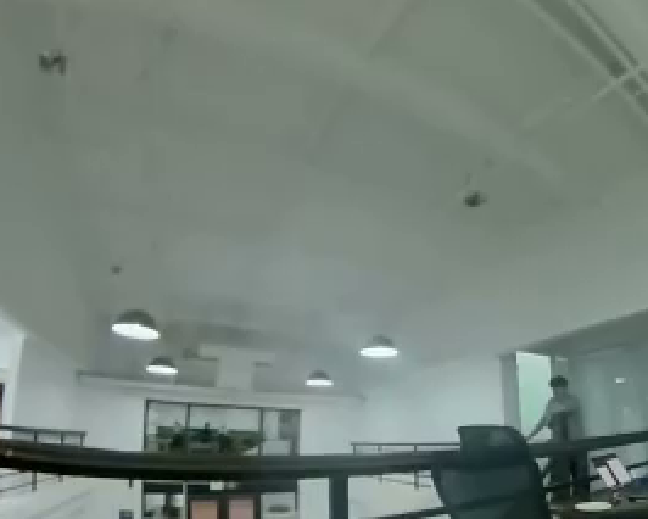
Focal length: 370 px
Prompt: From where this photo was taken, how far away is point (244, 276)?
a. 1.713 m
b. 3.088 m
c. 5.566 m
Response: c.

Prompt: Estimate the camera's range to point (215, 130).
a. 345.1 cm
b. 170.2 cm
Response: a.

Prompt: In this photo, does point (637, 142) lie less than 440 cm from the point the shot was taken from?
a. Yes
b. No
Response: a.

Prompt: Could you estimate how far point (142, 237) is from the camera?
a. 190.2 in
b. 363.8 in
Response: a.

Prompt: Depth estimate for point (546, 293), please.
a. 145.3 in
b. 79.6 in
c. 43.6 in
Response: a.

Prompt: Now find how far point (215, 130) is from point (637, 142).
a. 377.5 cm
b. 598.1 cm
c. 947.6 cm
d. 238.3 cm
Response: a.

